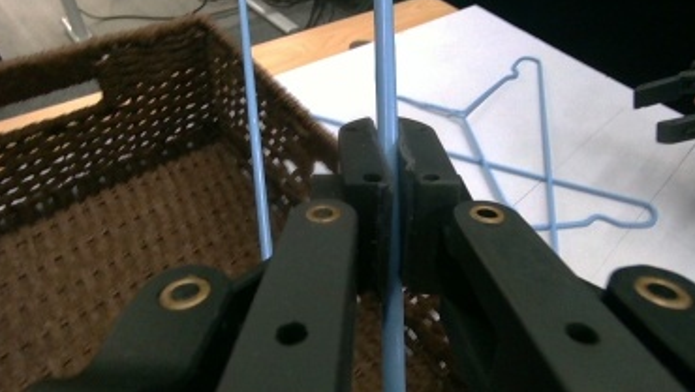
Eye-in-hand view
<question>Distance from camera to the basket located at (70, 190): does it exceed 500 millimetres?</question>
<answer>no</answer>
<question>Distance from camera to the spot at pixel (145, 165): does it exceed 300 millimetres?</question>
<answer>yes</answer>
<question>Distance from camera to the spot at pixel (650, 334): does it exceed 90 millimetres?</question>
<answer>no</answer>
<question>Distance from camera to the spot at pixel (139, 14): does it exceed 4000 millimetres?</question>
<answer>no</answer>
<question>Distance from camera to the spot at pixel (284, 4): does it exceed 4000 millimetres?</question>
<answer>no</answer>
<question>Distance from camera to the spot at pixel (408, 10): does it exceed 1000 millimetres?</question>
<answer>no</answer>
